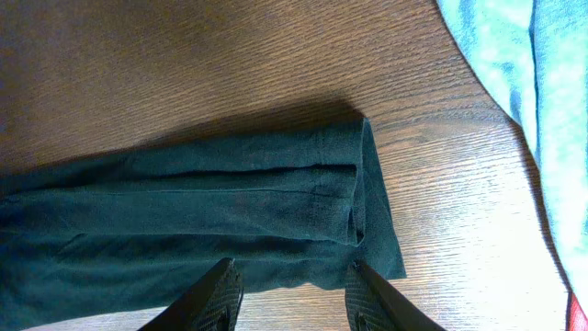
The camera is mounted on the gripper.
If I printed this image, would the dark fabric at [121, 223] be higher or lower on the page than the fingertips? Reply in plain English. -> In the image, the dark fabric at [121, 223] appears higher than the fingertips.
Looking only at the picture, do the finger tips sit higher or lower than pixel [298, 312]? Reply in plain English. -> In the picture, the finger tips appear higher than pixel [298, 312].
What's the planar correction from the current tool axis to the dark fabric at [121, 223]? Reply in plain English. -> Go 13.6 centimetres left and 7.0 centimetres down.
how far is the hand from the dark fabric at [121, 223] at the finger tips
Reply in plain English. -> I'd put it at 19.5 centimetres.
